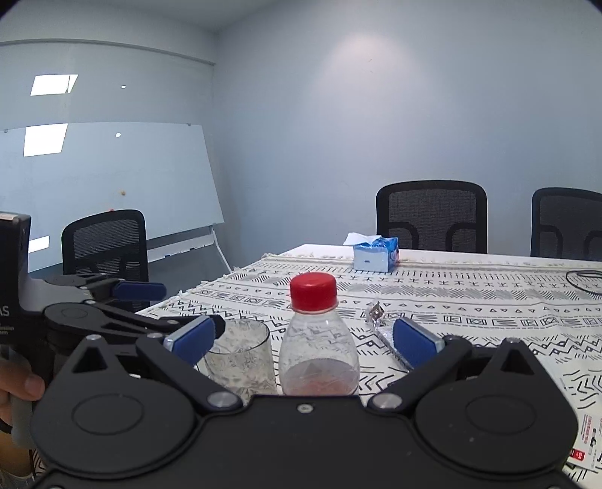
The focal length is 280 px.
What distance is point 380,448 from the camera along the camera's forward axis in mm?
40

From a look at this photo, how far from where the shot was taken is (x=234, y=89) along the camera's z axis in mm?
2133

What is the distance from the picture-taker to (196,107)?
2.116 metres

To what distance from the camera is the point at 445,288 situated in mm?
592

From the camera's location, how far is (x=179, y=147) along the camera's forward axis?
193.2 cm

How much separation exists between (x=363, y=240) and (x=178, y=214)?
5.034ft

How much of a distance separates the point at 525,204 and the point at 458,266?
41.83 inches

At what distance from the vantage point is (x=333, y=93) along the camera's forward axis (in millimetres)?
1741

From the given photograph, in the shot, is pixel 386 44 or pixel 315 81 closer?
pixel 386 44

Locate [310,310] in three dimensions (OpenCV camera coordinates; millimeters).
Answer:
(5, 41, 189)

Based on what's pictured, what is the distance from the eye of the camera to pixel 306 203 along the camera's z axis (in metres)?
2.022

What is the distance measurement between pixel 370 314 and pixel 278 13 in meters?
2.518

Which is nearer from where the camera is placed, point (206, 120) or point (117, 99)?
point (117, 99)

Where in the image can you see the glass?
(240,357)

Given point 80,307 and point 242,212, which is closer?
point 80,307

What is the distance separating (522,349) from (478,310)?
49.2 cm

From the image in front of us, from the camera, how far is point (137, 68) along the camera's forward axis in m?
1.599

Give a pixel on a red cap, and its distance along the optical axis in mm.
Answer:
(313, 291), 186 mm

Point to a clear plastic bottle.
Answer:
(319, 350)

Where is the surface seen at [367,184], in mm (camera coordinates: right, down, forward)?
(414, -428, 1776)

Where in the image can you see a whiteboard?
(105, 180)
